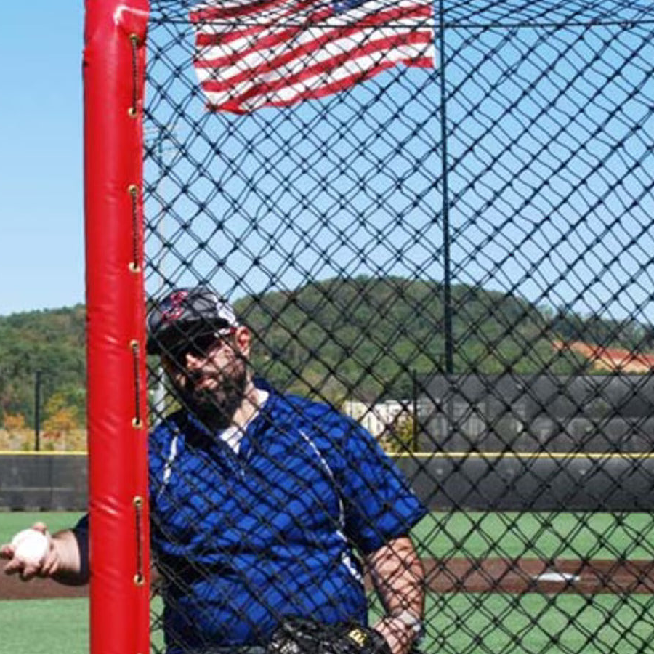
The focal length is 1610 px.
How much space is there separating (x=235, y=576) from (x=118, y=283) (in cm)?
89

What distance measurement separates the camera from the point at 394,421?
4314 mm

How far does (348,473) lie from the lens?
378 centimetres

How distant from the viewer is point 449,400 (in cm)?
532

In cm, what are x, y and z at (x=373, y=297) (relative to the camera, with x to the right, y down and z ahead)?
(12, -7, 398)

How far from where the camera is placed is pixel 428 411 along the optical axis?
1521cm

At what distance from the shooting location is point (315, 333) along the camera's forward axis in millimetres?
4411

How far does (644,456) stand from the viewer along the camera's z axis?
175 inches

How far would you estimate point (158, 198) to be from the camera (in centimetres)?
333

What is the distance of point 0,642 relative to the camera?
836cm

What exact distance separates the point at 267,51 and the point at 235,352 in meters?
0.77

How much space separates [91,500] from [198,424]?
29.9 inches

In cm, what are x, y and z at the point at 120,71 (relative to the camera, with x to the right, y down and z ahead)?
(-39, -48, 305)

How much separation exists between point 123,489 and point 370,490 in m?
0.93

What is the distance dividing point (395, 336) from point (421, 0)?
0.79 meters

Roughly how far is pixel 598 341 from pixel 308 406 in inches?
29.3

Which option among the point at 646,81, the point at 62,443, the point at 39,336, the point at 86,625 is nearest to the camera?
the point at 646,81

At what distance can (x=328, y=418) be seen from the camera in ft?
12.6

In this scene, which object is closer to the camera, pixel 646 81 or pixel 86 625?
pixel 646 81

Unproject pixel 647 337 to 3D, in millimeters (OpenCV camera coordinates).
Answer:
(749, 25, 3758)

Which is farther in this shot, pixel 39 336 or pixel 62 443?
pixel 39 336

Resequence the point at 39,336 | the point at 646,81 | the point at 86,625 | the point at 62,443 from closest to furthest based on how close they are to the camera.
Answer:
the point at 646,81
the point at 86,625
the point at 62,443
the point at 39,336
